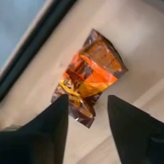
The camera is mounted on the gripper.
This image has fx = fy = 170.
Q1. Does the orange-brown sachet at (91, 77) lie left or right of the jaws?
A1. Right

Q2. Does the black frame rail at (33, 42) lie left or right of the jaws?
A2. Left

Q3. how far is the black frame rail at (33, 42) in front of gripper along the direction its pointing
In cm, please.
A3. 14.8 cm

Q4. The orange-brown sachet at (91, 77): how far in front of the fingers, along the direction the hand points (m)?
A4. 0.076 m

